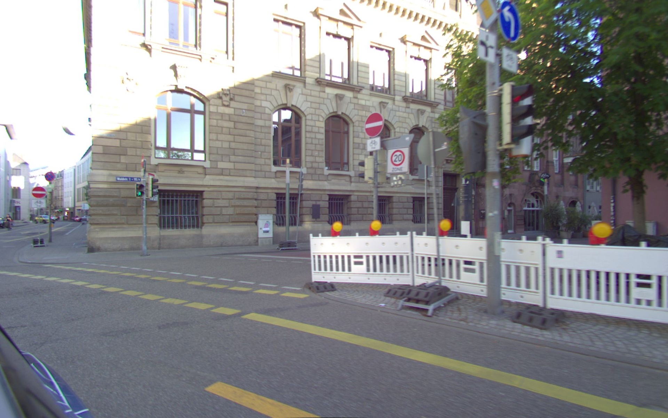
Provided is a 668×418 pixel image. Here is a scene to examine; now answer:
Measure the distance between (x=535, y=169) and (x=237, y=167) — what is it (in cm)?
2648

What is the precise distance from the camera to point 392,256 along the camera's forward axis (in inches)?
263

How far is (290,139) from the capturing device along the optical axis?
23.8 m

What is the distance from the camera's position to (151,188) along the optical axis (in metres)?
14.6

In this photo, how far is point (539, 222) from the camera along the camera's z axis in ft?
103

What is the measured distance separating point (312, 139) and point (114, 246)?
11186mm

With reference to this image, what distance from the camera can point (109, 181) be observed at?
15.1 meters

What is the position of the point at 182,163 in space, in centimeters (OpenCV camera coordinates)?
(-702, -206, 1666)

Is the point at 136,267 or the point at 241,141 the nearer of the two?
the point at 136,267

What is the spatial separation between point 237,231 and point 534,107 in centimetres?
1513

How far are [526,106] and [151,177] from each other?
14090mm

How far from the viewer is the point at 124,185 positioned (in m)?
15.4

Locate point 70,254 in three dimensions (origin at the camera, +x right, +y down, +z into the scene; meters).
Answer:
(-10.18, 1.80, 13.67)

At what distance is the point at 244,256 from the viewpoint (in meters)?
13.9

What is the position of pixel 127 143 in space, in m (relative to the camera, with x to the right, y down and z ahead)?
(-9.03, -2.80, 15.54)

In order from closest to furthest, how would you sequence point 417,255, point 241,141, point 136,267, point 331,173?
point 417,255
point 136,267
point 241,141
point 331,173

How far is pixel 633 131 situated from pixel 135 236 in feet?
56.4

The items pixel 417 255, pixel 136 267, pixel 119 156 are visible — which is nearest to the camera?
pixel 417 255

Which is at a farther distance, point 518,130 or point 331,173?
point 331,173

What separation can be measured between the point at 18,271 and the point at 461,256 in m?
11.3

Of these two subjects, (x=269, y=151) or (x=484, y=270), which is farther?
(x=269, y=151)

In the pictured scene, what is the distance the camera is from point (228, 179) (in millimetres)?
17418

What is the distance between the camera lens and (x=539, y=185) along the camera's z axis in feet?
100
